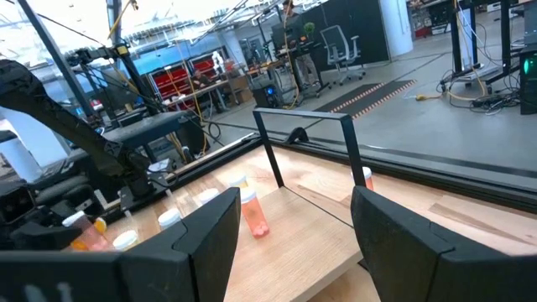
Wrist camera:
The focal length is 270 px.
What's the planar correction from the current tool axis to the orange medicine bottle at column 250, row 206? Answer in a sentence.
To center the orange medicine bottle at column 250, row 206 on the tool axis, the gripper moves 3.8 cm left and 13.4 cm down.
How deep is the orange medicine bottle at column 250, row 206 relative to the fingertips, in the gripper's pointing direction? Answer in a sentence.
In the gripper's forward direction, the gap from the tips to the orange medicine bottle at column 250, row 206 measures 20.9 cm.
